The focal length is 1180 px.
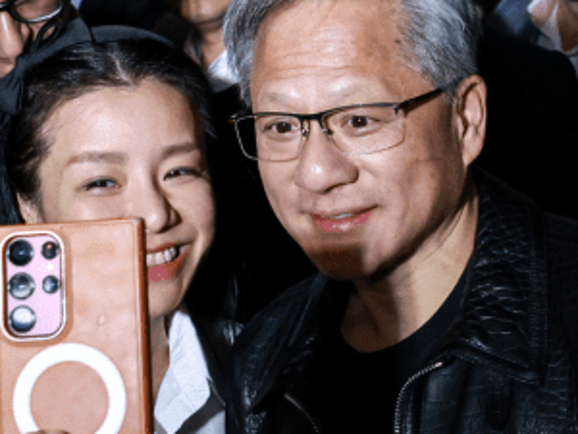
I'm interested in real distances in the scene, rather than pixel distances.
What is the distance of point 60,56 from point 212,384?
53cm

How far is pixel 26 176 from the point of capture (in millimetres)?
1710

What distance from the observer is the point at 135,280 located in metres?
1.17

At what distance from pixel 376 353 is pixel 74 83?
570 mm

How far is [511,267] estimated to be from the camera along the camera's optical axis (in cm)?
144

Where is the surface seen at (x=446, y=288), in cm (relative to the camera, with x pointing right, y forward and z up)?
(21, 154, -9)

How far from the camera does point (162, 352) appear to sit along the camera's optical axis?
67.4 inches

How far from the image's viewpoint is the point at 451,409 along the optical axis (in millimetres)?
1383

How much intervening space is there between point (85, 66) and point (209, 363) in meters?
0.47

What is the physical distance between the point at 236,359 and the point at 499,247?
469 millimetres

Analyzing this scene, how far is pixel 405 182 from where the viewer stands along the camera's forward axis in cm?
148

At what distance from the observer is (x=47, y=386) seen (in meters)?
1.15

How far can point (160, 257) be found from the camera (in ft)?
5.12

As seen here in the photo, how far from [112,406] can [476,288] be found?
19.9 inches

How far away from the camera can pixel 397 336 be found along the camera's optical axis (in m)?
1.56

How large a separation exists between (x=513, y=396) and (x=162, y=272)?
50 centimetres

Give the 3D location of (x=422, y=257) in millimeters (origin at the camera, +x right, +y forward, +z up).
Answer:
(177, 1557, -54)

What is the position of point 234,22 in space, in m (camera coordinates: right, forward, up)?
(-0.08, 1.63, 0.27)
